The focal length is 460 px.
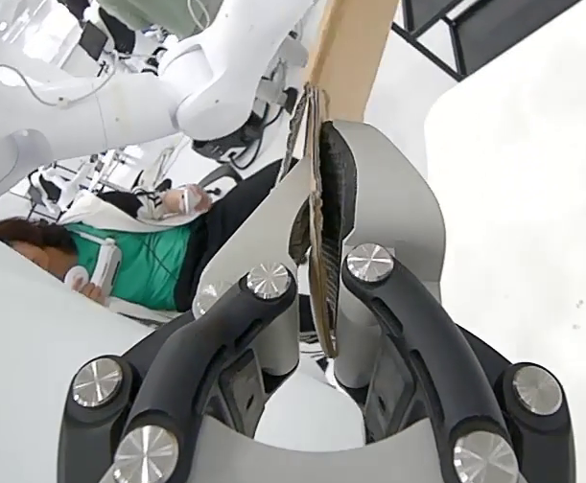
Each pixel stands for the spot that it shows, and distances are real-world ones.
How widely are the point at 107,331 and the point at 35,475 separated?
0.12 meters

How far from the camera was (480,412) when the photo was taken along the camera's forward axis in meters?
0.07

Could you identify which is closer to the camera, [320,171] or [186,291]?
[320,171]

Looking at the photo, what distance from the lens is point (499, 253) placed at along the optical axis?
1.627 feet

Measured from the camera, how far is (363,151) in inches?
4.22

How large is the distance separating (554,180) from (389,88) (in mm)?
1698

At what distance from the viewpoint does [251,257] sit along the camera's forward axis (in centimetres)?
9.8

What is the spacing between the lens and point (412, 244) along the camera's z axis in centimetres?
9.4

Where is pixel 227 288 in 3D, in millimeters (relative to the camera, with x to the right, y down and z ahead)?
(-13, 8, 93)

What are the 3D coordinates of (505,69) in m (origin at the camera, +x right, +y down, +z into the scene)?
(0.280, -0.226, 0.559)

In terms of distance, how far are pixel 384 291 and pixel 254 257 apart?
0.095 ft

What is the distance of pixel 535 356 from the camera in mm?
431

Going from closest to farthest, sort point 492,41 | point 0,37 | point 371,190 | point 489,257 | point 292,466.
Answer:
point 292,466 < point 371,190 < point 489,257 < point 492,41 < point 0,37

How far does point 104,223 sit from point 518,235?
1.12 metres

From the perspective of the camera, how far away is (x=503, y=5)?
1207mm

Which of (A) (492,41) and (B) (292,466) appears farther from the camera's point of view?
(A) (492,41)

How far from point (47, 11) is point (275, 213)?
19.363ft

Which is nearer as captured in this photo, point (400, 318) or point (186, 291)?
point (400, 318)

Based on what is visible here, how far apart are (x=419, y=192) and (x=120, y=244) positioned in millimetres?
1283

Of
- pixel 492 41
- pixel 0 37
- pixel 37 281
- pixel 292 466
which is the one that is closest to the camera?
pixel 292 466

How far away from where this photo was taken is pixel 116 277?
1265mm

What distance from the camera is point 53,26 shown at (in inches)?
188.28

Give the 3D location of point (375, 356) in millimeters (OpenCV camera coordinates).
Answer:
(14, 21, 89)
